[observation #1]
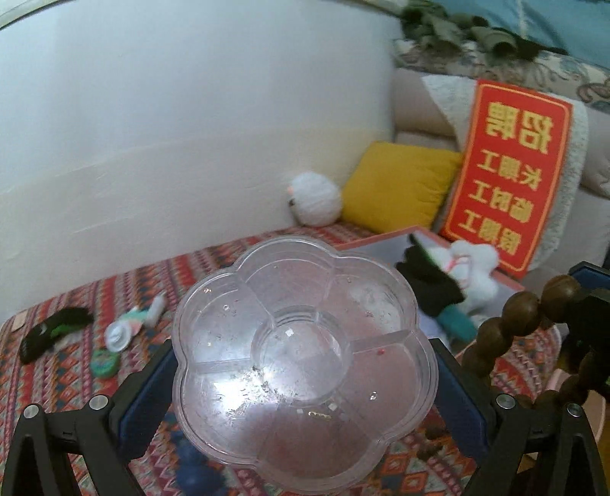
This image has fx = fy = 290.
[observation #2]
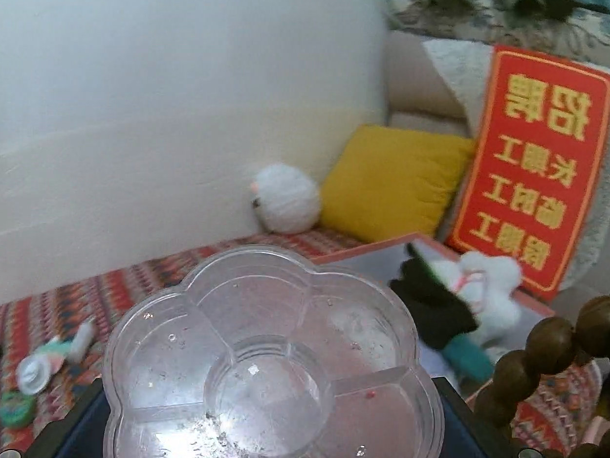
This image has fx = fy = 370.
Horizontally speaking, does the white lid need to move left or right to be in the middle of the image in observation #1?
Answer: right
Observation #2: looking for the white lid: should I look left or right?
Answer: left
